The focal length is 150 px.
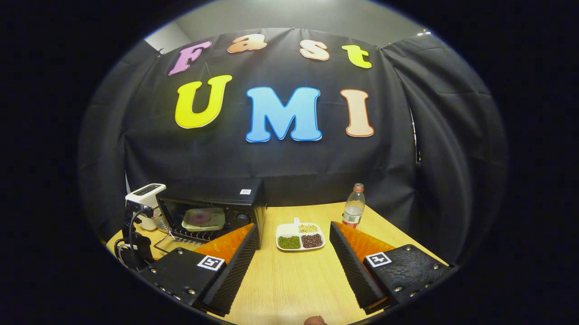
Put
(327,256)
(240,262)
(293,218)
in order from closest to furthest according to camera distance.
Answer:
1. (240,262)
2. (327,256)
3. (293,218)

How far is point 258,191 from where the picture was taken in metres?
0.436

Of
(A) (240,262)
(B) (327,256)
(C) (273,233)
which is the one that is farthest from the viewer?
(C) (273,233)

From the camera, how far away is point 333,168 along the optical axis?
64.0 centimetres

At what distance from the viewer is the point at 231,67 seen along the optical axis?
513mm

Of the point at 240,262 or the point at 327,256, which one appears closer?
the point at 240,262

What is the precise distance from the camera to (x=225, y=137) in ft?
1.858

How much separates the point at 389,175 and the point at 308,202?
476 millimetres

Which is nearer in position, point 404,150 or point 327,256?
point 327,256

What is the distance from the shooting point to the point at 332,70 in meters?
0.575

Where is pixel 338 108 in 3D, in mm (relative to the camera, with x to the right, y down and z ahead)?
(222, -307, 600)

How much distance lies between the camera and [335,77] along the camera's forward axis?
58.0 centimetres

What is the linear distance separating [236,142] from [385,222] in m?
0.735

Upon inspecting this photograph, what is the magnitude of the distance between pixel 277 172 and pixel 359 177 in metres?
0.400

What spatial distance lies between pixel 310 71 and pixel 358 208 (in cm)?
70.2

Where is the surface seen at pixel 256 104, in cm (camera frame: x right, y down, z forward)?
(-14.5, -30.0, 55.8)

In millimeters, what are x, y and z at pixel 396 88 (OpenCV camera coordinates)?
(657, -545, 579)

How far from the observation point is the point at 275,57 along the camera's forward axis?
1.751 ft

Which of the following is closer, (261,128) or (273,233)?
(273,233)

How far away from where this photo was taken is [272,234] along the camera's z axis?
1.454ft

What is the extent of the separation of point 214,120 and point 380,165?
0.850 meters

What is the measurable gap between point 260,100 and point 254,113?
0.247ft

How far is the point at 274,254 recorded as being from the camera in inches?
13.25
